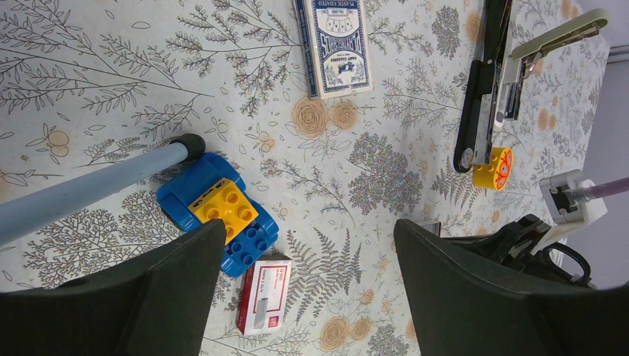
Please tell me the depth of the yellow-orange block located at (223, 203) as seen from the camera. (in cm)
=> Approximately 20.7 cm.
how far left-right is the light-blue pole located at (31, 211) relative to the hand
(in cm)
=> Left by 10.0 cm.
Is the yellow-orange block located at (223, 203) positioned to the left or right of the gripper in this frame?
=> Left.
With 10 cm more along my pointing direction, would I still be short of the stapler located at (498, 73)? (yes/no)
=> Yes.
